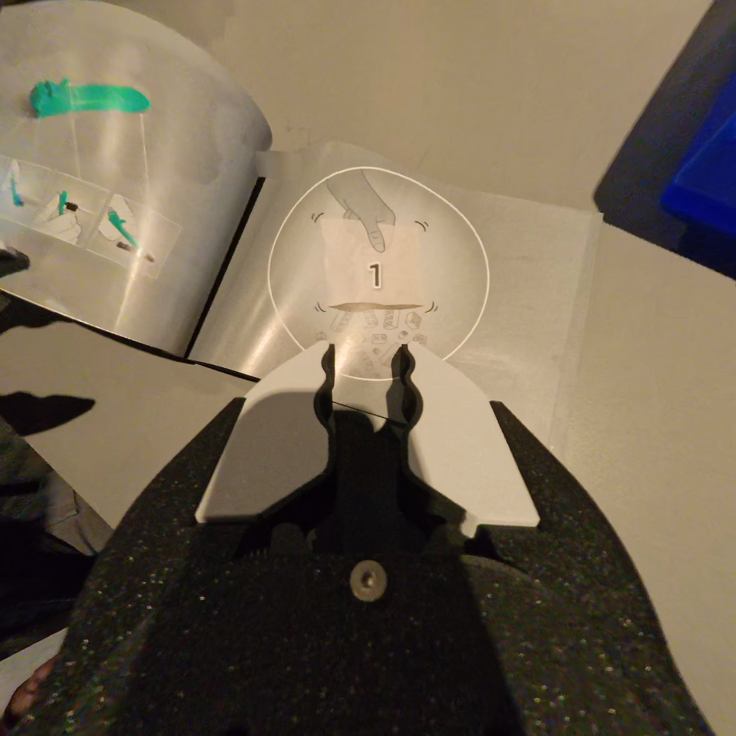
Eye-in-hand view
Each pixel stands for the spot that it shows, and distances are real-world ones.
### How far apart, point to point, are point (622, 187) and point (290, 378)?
Point (290, 378) lies at a distance from point (622, 187) of about 7.7 inches.

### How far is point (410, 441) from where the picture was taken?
The estimated depth of point (410, 441) from the camera is 3.2 inches.

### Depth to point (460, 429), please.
Point (460, 429) sits 3.3 inches from the camera.

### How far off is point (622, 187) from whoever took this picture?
The depth of point (622, 187) is 6.4 inches.

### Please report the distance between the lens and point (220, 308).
The distance between the lens and point (220, 308) is 6.5 inches.

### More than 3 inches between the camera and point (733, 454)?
Yep.

